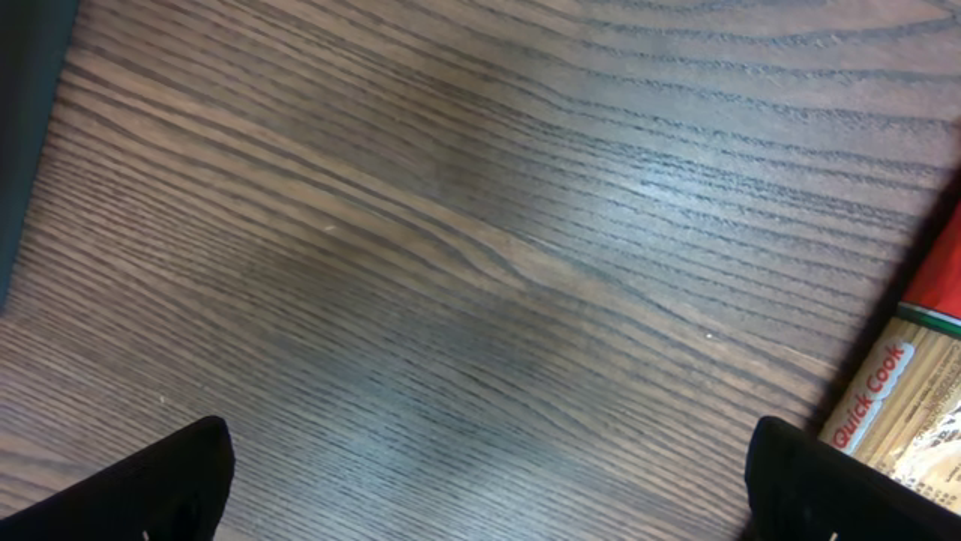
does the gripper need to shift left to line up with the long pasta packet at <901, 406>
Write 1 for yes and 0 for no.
0
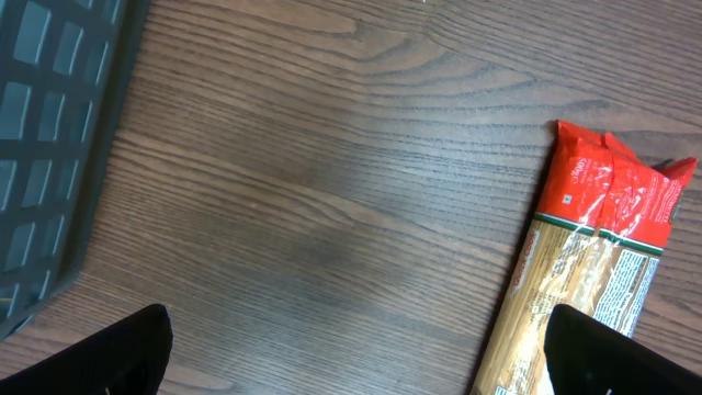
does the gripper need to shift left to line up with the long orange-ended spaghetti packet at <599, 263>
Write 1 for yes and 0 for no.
0
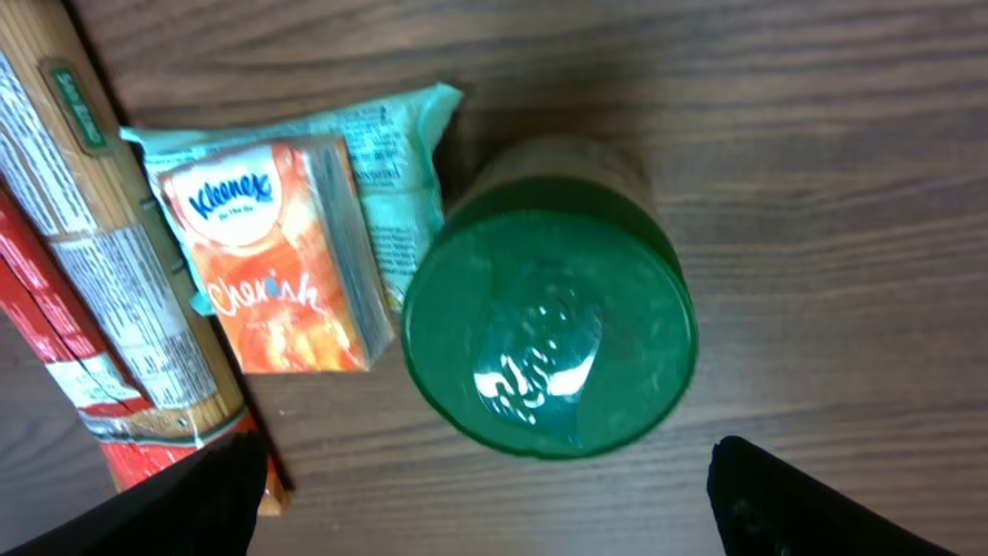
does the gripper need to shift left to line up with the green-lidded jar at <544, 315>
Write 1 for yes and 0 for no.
0
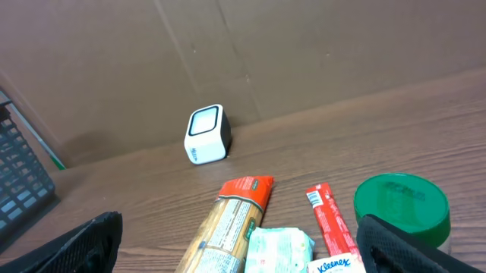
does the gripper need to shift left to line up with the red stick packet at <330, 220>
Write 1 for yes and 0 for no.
0
